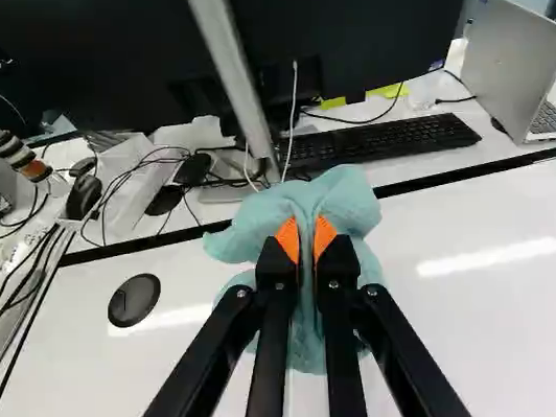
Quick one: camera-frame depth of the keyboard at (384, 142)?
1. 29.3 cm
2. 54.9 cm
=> 2. 54.9 cm
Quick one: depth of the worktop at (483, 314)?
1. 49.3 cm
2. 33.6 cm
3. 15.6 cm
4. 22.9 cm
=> 2. 33.6 cm
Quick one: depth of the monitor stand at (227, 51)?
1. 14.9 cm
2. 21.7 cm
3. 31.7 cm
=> 3. 31.7 cm
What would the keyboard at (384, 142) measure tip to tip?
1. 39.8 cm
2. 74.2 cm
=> 1. 39.8 cm
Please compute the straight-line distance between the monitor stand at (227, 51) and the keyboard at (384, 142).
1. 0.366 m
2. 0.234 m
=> 1. 0.366 m
